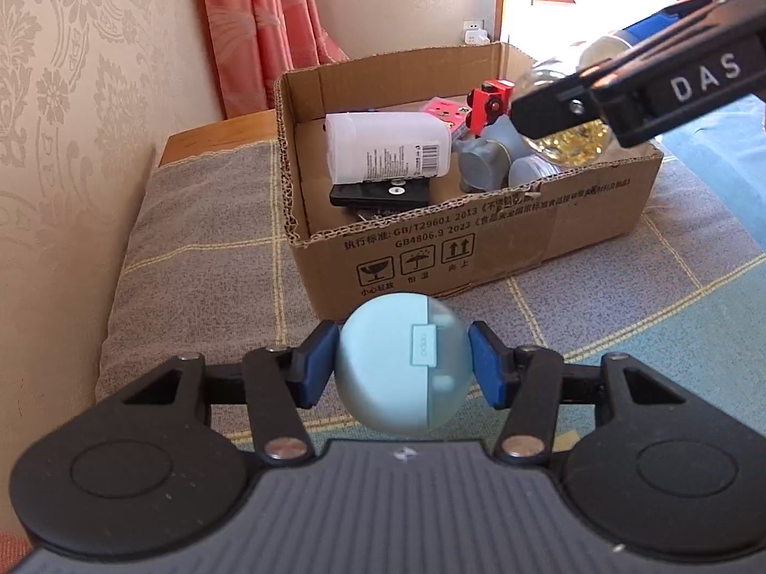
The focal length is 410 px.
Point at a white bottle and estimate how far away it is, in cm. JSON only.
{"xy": [368, 144], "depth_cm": 26.1}
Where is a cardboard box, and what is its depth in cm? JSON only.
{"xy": [452, 245], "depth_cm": 22.4}
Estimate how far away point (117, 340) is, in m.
0.225
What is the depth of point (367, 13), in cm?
128.4
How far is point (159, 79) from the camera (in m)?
0.454
